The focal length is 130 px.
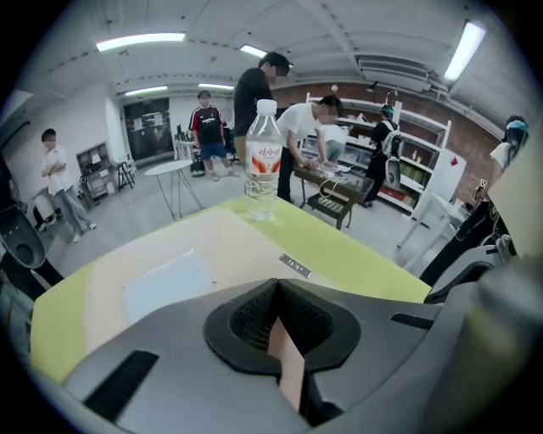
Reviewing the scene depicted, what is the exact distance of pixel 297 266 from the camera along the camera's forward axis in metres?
0.188

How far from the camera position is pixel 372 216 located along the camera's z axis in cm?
178.9

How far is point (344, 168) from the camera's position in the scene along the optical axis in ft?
4.239

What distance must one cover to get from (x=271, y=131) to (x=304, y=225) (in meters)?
0.191

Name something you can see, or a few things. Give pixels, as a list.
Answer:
- clear plastic water bottle (262, 160)

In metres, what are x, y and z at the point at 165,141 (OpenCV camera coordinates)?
(-4.173, -2.858, 3.567)

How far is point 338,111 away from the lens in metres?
0.890

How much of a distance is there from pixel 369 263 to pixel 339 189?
793mm

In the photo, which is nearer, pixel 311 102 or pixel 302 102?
pixel 311 102

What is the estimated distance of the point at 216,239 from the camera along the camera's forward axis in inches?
8.52

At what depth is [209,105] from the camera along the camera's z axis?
5.431ft

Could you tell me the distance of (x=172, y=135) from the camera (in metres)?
3.634

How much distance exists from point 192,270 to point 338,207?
1335 millimetres

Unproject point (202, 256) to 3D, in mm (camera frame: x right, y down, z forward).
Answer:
(-119, 66, 186)

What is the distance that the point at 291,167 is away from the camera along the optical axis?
1.467 m

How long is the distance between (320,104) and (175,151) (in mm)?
5238

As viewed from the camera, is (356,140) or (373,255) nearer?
(373,255)
